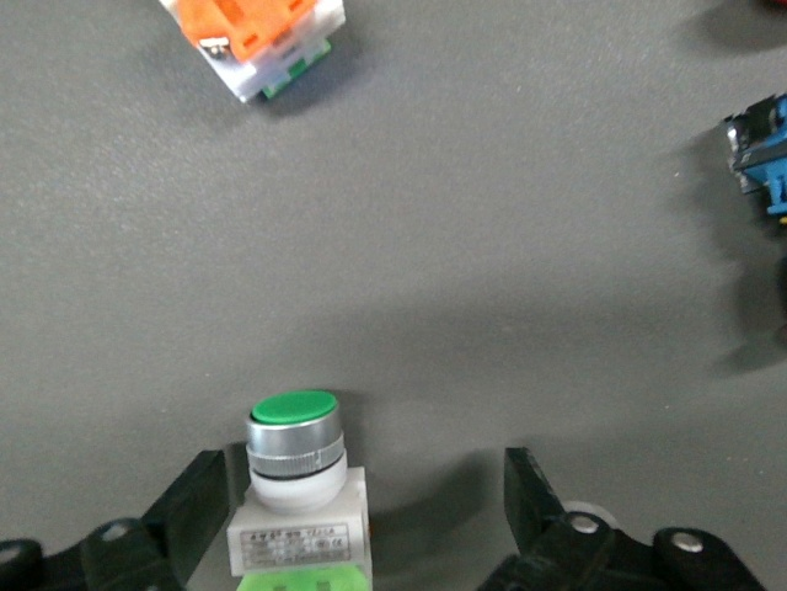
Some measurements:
Someone facing the camera is told to glance toward the orange-tipped button at column 252, row 24. With 12 o'clock straight ahead, should they glance nearer 3 o'clock or 9 o'clock?
1) 9 o'clock 2) 3 o'clock
Answer:
2
In a y-up frame laid over the photo, is the y component of the offset vector from the green-tipped grey button at column 296, row 437 toward the orange-tipped button at column 252, row 24 positive or negative?
1) negative 2) positive
Answer:
2
